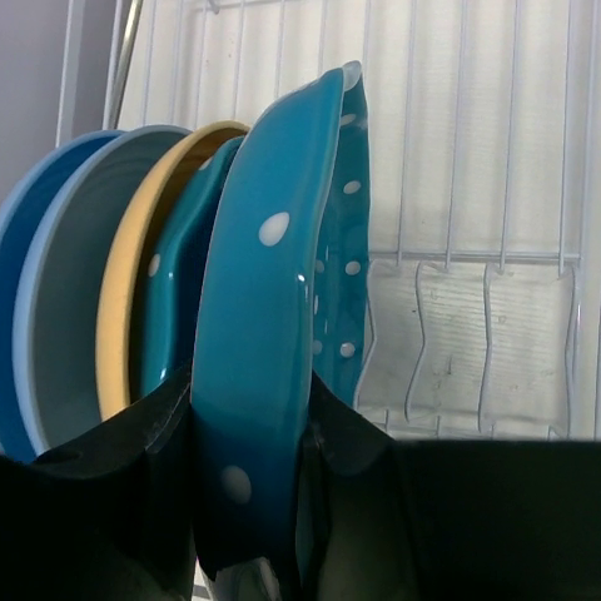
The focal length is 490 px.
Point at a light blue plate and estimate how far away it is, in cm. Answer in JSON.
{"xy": [281, 312], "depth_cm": 9.8}
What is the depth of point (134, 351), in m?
0.164
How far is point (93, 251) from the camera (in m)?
0.188
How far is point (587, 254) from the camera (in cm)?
29.4
